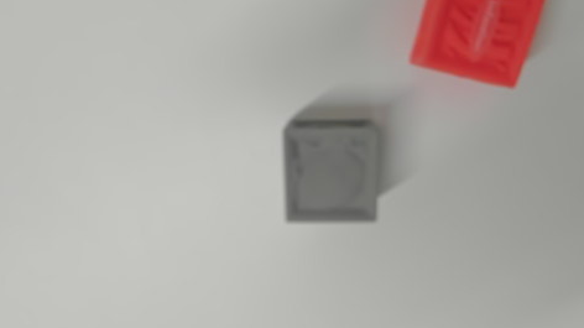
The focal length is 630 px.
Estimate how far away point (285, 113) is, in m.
0.400
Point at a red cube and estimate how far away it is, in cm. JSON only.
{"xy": [481, 14], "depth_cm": 33.3}
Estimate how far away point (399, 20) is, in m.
0.383
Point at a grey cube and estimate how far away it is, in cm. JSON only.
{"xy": [333, 161], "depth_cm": 35.7}
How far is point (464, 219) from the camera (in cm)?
41.9
